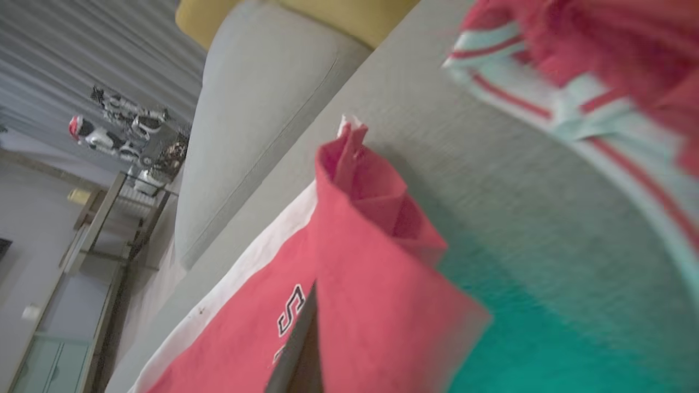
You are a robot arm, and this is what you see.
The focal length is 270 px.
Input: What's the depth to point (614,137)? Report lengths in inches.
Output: Approximately 3.3 in
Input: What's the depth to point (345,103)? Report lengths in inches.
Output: Approximately 9.0 in
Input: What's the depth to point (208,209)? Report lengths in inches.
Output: Approximately 19.2 in
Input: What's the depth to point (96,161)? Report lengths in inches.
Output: Approximately 118.4 in
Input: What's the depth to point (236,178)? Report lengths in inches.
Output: Approximately 18.1 in
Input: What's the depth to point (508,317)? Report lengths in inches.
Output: Approximately 3.4 in
